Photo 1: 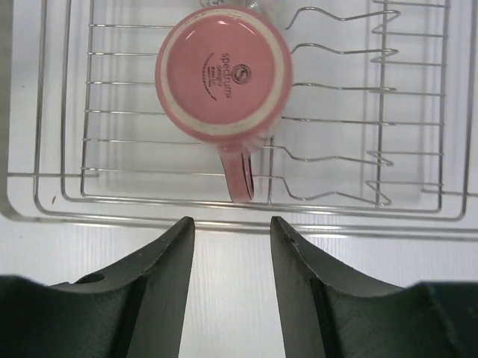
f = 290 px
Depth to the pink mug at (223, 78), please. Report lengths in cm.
Measured from the camera, the pink mug at (223, 78) is 17.6 centimeters away.

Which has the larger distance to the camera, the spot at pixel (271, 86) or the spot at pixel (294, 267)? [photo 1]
Of the spot at pixel (271, 86) and the spot at pixel (294, 267), the one farther from the camera is the spot at pixel (271, 86).

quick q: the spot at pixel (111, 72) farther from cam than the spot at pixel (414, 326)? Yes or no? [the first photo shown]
yes

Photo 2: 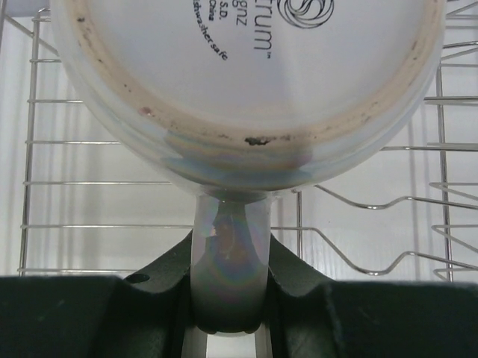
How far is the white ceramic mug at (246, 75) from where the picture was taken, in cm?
From the viewpoint of this photo, the white ceramic mug at (246, 75) is 6.9 centimeters away.

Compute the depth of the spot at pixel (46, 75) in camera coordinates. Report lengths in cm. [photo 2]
The spot at pixel (46, 75) is at a depth of 23.2 centimeters.

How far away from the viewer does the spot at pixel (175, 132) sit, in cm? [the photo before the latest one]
The camera is separated from the spot at pixel (175, 132) by 31.8 centimeters.

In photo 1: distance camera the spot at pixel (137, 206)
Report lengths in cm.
The spot at pixel (137, 206) appears at a camera distance of 32.0 centimeters.

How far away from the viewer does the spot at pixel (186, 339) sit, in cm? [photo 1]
The spot at pixel (186, 339) has a depth from the camera of 31.8 centimeters.

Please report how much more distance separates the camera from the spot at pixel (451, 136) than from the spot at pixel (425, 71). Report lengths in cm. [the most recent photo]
How much farther the spot at pixel (451, 136) is than the spot at pixel (425, 71) from the camera: 16.6 centimeters.

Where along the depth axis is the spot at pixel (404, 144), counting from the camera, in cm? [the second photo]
Relative to the camera, the spot at pixel (404, 144) sits at a depth of 23.6 centimeters.

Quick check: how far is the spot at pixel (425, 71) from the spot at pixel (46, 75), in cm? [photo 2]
The spot at pixel (46, 75) lies at a distance from the spot at pixel (425, 71) of about 26.3 centimeters.

